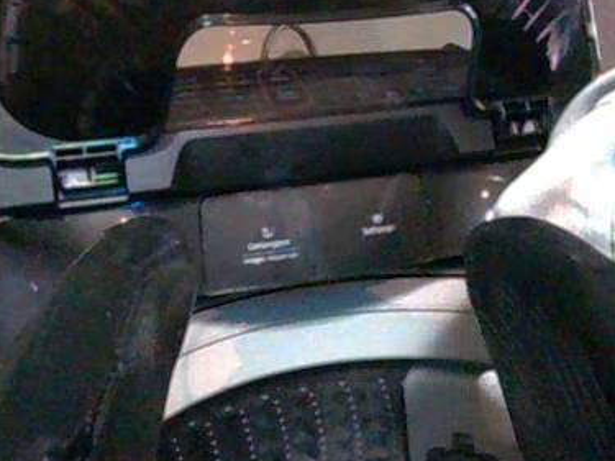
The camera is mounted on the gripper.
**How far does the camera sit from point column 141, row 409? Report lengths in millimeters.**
I'd estimate 76 mm.

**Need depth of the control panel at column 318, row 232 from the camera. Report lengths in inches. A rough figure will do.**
Its depth is about 20 in.

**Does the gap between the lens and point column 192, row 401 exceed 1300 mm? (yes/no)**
no

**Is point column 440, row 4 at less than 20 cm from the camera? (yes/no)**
no

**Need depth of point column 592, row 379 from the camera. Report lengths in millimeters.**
72 mm or so.

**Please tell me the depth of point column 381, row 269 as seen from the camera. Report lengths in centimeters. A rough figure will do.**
Estimated at 54 cm.

